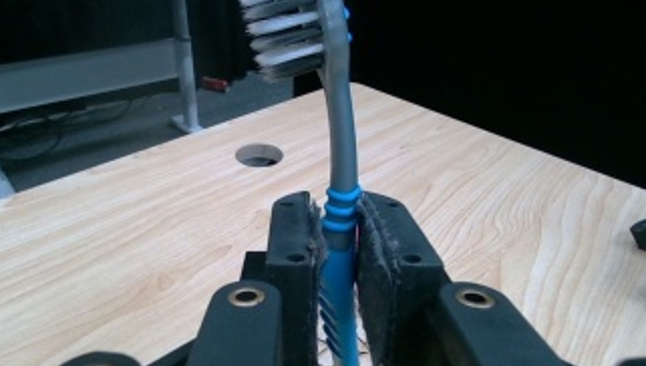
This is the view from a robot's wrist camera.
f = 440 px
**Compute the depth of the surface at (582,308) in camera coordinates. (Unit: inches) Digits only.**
12.4

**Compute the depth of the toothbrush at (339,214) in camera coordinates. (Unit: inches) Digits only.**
3.9

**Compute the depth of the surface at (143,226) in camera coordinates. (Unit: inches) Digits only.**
13.5

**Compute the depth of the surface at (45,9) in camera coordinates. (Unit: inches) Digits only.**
58.0

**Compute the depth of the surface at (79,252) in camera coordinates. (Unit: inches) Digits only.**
12.3

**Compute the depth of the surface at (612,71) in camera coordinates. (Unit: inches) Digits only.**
32.1

